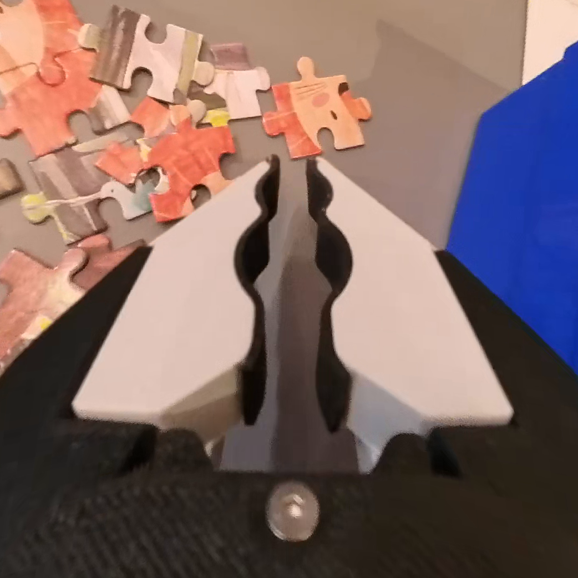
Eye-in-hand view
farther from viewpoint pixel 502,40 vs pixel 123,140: pixel 502,40
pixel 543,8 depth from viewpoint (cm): 20.9
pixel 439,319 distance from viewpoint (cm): 8.1
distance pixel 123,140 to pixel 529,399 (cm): 14.4
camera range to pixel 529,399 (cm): 7.0
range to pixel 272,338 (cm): 17.1
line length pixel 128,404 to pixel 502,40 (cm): 23.4
